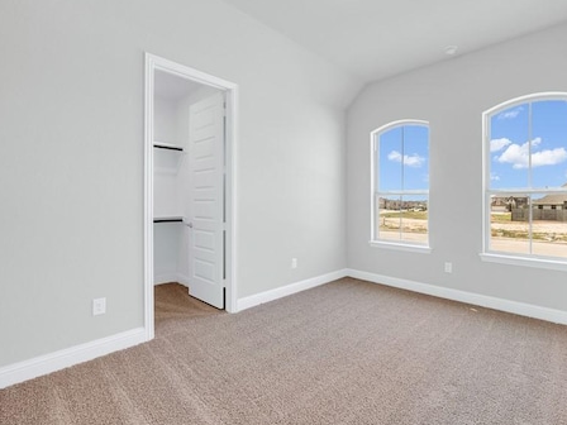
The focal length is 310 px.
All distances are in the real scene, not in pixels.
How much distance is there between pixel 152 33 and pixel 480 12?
2.79 metres

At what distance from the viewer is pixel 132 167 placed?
2577 millimetres

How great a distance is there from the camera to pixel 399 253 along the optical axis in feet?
13.0

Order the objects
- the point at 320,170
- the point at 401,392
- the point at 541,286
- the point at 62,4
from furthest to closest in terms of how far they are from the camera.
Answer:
1. the point at 320,170
2. the point at 541,286
3. the point at 62,4
4. the point at 401,392

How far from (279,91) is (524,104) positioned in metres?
2.63

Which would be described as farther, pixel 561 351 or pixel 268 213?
pixel 268 213

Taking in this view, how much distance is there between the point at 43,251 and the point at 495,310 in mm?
3952

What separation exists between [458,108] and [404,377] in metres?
2.91

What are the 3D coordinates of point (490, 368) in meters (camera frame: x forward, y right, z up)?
(2.06, 1.45, -1.09)

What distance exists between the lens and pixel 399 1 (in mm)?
2506

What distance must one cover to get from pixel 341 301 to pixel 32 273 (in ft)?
8.82

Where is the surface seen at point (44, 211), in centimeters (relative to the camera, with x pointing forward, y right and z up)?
(224, -153, 1)

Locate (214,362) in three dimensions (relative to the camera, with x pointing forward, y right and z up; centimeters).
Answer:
(235, -47, -107)

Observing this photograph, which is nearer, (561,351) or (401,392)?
(401,392)

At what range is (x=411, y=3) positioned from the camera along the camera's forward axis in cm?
250

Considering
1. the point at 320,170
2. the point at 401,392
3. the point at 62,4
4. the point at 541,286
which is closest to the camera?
the point at 401,392

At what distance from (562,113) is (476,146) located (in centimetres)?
80

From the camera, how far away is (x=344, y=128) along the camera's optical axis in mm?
4515

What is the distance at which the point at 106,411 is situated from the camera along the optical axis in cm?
187

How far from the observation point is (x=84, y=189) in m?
2.37

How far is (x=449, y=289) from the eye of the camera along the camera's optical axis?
349 centimetres

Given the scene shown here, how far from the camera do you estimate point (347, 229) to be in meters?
4.61

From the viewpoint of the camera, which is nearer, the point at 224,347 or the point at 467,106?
the point at 224,347
